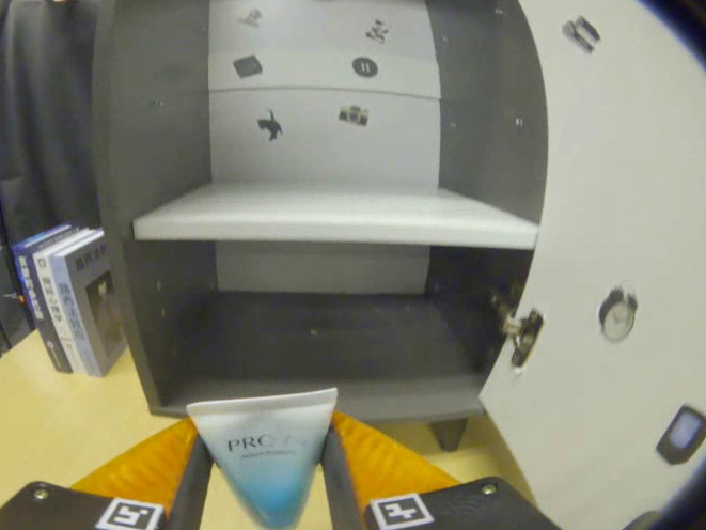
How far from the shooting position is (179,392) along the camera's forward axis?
282 mm

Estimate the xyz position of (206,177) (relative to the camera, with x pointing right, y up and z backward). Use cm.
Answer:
(-19.4, 14.0, -43.5)

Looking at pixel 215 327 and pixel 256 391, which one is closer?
pixel 256 391

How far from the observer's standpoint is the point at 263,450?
0.357ft

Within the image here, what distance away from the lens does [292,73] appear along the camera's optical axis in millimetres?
436

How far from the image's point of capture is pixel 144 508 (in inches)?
2.09

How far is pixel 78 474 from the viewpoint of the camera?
0.238 m

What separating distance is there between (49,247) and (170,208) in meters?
0.289

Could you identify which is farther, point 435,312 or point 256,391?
point 435,312

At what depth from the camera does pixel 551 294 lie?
0.794 feet

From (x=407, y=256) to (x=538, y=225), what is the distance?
0.269 metres

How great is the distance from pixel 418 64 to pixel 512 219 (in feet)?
1.126

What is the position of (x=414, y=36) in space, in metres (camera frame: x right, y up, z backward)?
(0.129, 0.413, -0.441)

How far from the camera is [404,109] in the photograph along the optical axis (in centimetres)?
48.2

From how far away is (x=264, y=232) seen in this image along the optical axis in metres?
0.249

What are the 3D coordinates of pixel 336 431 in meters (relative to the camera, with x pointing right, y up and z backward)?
(-0.003, -0.073, -0.122)

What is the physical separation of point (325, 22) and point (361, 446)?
583 millimetres

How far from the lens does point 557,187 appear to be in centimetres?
24.2

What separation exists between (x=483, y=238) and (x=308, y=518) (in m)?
0.346

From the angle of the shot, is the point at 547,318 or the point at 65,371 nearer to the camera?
the point at 547,318

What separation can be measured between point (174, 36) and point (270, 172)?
26.4 centimetres
